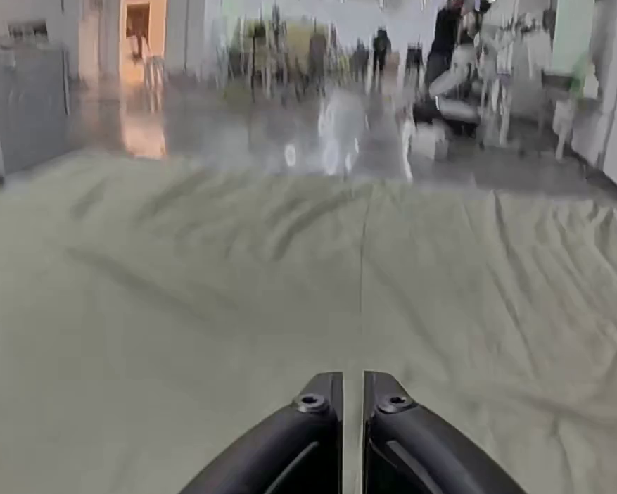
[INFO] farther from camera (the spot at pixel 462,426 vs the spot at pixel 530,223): spot at pixel 530,223
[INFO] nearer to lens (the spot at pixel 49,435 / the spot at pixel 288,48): spot at pixel 49,435
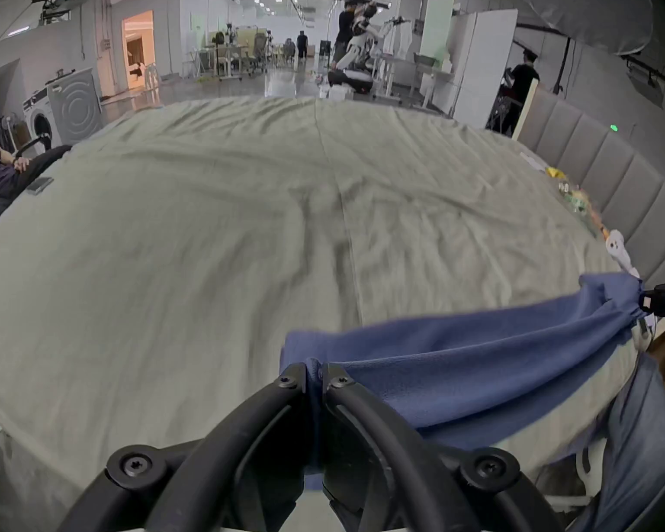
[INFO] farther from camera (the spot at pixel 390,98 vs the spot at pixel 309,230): spot at pixel 390,98
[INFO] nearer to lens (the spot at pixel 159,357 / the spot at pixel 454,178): spot at pixel 159,357
